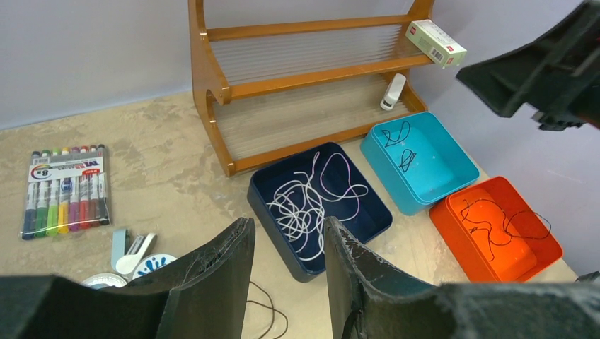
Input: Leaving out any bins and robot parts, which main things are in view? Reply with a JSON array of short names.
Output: ["pack of coloured markers", "wooden rack", "cables", "small white and green box", "round white objects"]
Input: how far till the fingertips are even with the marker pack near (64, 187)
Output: 19.9 cm
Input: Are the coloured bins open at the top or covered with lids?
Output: The coloured bins are open at the top.
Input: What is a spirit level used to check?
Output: A spirit level is used to check whether a surface is perfectly horizontal or vertical.
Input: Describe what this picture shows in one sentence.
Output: Dark gripper fingers reach over a tabletop with a wooden rack, a pack of markers, and dark blue, light blue and orange bins holding cables.
